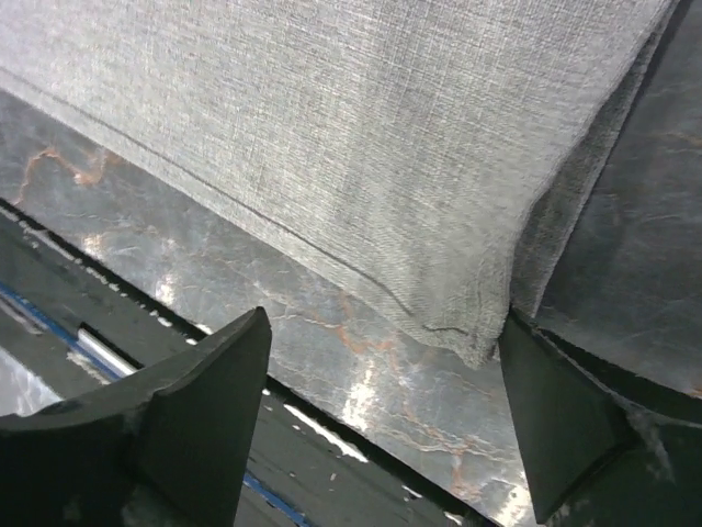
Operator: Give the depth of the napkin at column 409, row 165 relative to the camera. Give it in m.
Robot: ~0.155 m
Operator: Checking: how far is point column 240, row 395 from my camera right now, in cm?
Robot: ~12.1 cm
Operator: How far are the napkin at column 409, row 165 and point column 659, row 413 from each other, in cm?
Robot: ~10.7 cm
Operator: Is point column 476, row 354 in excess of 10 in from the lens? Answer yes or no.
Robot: no
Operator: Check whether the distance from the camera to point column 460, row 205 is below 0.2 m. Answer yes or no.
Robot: yes
